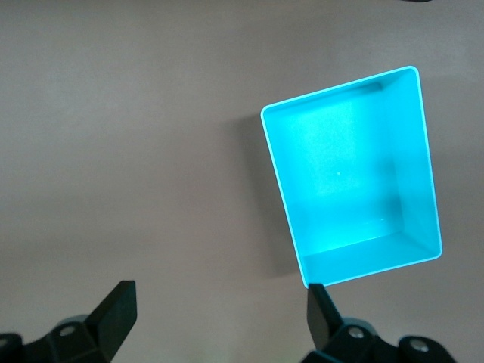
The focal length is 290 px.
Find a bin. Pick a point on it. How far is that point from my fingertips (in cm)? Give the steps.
Where the fingertips would meet: at (224, 289), depth: about 16.4 cm
Bin: at (423, 182), depth: about 48.1 cm
Forward = object depth - fingertip depth = 48.1 - 16.4 = 31.7 cm
Right of the fingertips: about 30.9 cm
Down from the fingertips: about -6.0 cm
Total distance = sqrt(forward^2 + right^2 + down^2) = sqrt(31.7^2 + 30.9^2 + (-6.0)^2) = 44.7 cm
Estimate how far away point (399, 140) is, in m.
0.518
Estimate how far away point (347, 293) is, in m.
0.618
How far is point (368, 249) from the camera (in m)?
0.558
